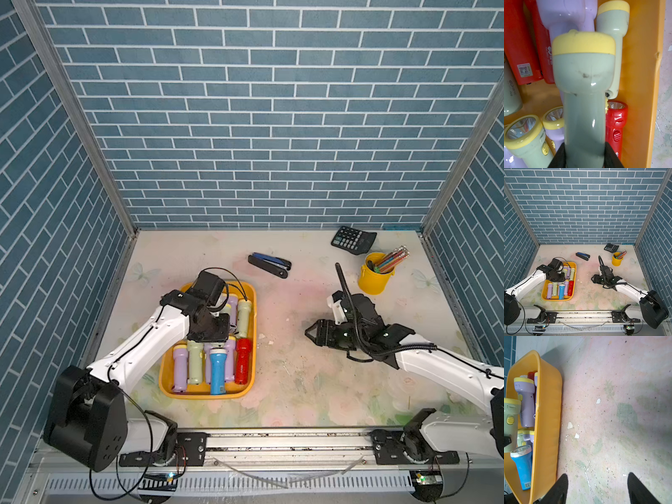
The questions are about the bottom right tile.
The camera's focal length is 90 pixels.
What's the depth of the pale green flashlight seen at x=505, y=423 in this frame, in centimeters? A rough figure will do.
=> About 24 cm
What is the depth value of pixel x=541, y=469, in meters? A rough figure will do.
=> About 0.22 m
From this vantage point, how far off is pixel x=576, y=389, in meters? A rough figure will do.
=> About 0.24 m
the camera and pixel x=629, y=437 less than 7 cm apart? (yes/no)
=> No
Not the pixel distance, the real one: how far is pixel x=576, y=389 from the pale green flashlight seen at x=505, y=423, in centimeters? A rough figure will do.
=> About 18 cm
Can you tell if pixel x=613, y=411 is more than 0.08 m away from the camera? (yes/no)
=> Yes
